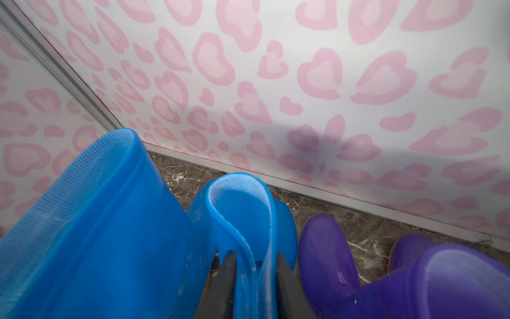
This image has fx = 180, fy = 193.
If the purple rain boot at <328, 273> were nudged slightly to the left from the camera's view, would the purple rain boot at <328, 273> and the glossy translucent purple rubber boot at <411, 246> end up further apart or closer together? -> Further apart
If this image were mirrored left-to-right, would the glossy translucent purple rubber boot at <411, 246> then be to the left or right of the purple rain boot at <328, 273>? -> Left
